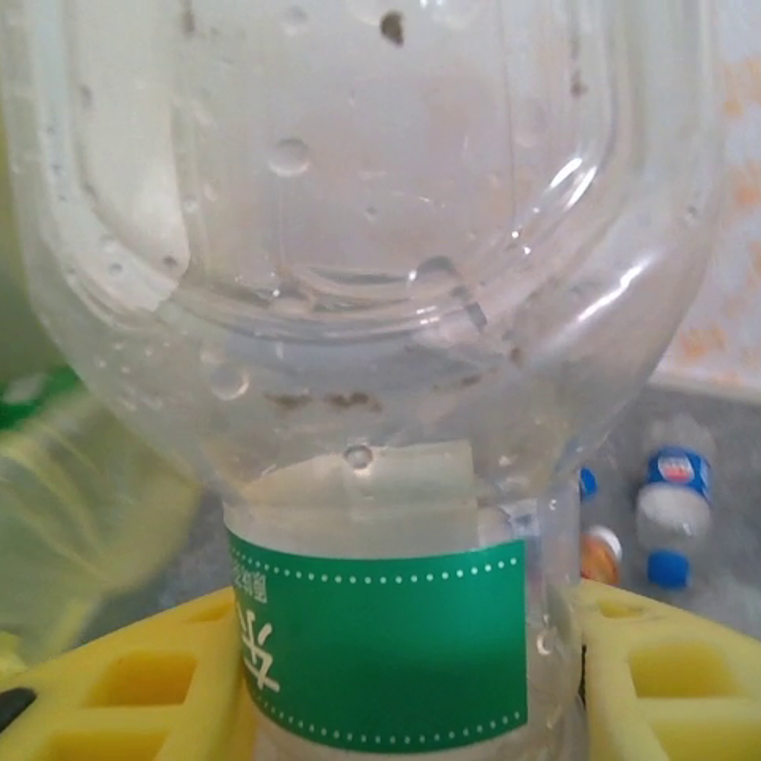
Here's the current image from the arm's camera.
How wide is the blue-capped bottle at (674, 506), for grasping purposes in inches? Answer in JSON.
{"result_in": 2.3}

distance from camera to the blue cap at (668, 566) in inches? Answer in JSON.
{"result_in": 19.1}

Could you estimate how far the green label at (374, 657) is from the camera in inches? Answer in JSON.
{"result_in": 2.2}

